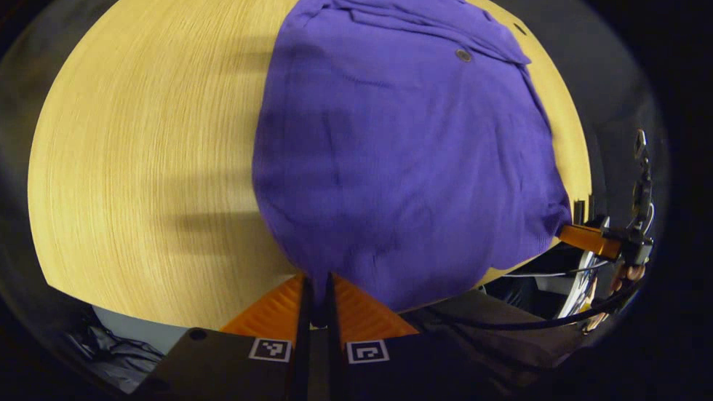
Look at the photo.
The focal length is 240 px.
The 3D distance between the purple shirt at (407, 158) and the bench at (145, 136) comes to 22.9 centimeters.
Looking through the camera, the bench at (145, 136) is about 12.8 centimeters away.
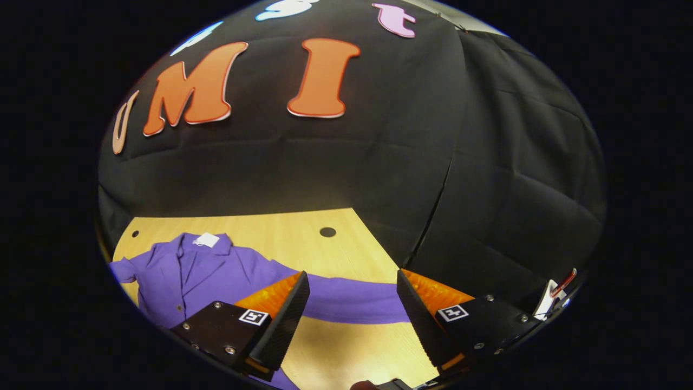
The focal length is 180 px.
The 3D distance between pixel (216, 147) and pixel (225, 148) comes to 3.1 centimeters.
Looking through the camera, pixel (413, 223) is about 74.2 centimeters away.
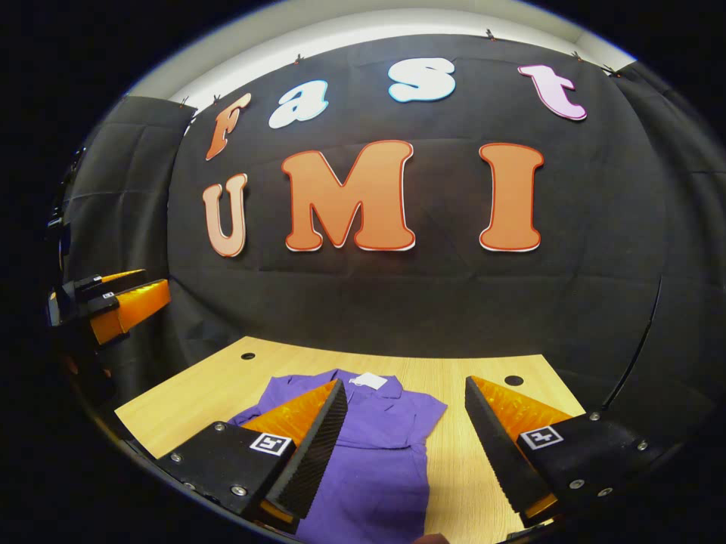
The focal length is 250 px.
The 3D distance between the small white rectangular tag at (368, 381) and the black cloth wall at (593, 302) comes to 68.5 centimeters.
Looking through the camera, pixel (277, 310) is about 76.4 centimeters away.
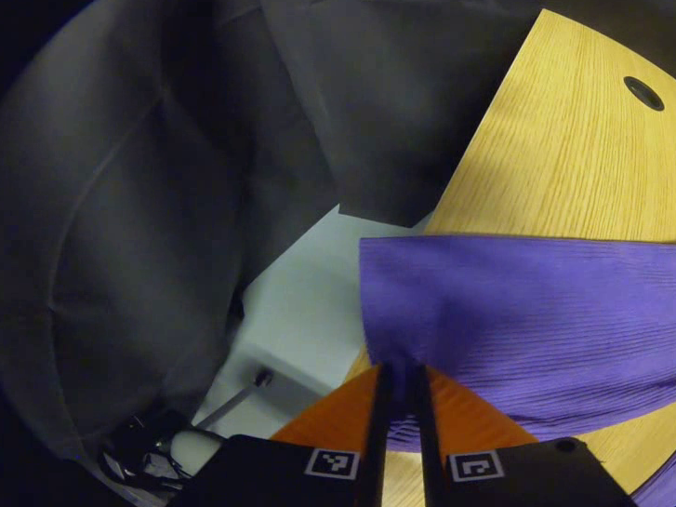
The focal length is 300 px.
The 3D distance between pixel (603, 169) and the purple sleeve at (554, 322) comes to 12.2 centimeters.
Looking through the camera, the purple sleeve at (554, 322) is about 11.7 centimeters away.
